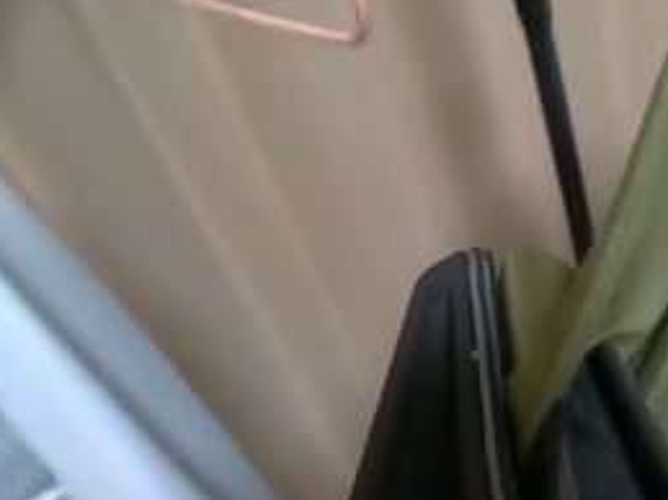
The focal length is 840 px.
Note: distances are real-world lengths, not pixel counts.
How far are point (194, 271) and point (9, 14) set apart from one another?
0.25m

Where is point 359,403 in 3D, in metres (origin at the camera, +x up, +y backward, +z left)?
(-0.170, -0.917, -0.031)

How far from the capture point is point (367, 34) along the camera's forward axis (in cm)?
76.8

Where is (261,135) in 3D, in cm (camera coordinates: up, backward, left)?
(9.8, -74.0, 5.9)

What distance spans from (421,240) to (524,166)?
0.501ft

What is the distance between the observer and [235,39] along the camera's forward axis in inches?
27.52

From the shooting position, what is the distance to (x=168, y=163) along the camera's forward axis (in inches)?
27.60

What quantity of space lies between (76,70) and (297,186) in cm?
21.9

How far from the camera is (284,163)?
0.76 meters

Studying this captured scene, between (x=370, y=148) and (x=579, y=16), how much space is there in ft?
0.95

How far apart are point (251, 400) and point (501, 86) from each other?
41.2 cm

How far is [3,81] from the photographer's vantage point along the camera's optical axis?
2.015 feet

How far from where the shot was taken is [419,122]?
828mm

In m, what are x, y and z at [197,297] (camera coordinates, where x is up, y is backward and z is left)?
(-0.043, -0.758, 0.119)

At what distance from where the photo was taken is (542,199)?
0.96 m

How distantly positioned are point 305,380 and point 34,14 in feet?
1.40

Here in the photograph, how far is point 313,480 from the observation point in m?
0.91

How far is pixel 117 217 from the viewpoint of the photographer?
692 millimetres
